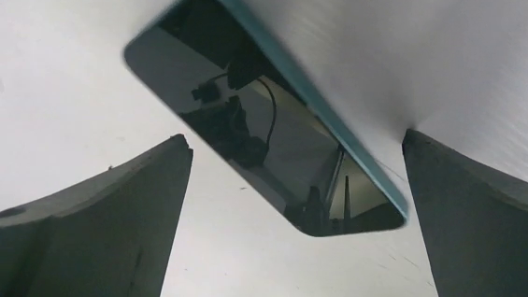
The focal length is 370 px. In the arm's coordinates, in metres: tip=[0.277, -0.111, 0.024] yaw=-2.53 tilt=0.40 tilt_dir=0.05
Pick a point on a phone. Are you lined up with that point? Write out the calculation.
Phone: pixel (208, 56)
Going straight down, the gripper lands at: (306, 120)
Error right in the picture: about -0.043 m
Error up in the picture: about 0.024 m
Picture right, in the arm's axes = (cos(yaw), sin(yaw)) = (cos(-2.53), sin(-2.53)) = (-0.819, -0.574)
Picture up, in the arm's axes = (-sin(yaw), cos(yaw)) = (0.574, -0.819)
Move = error right * picture right + error up * picture up = -0.043 * (-0.819, -0.574) + 0.024 * (0.574, -0.819) = (0.049, 0.005) m
Target = tip + move = (0.277, -0.111) + (0.049, 0.005) = (0.326, -0.106) m
Distance to move = sqrt(0.049^2 + 0.005^2) = 0.049 m
Lined up (within 0.02 m)? 0.049 >= 0.02, so no
